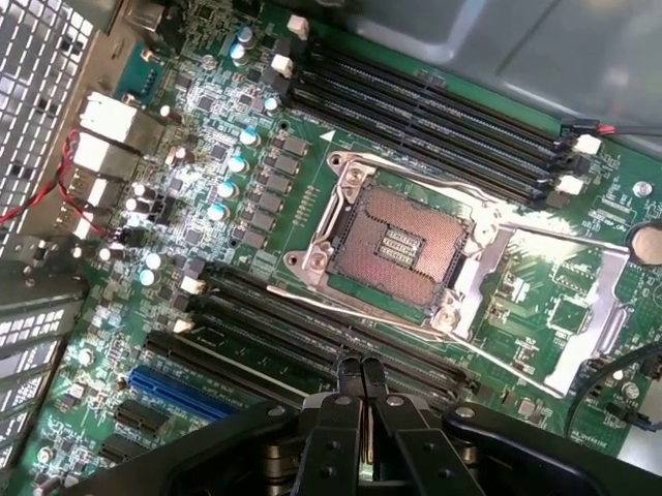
1. Report the depth value at pixel (x=455, y=371). Measure in centimetres. Reply in plain English.
19.8cm from the camera.
2. Judge whether pixel (x=320, y=462) lies more than 20cm away from the camera.
No
3. Estimate the distance between the camera and pixel (x=453, y=82). Measure in centimetres. Reply in plain English.
The camera is 20.4cm from pixel (x=453, y=82).
4. Judging from the image, how far is pixel (x=506, y=288) from pixel (x=455, y=371)? Measure in centimetres. Reply in plain English.
It comes to 4.9cm.
5. What depth would a depth sensor at the camera report for pixel (x=506, y=288)? Measure in centimetres. Reply in plain English.
20.4cm, roughly.
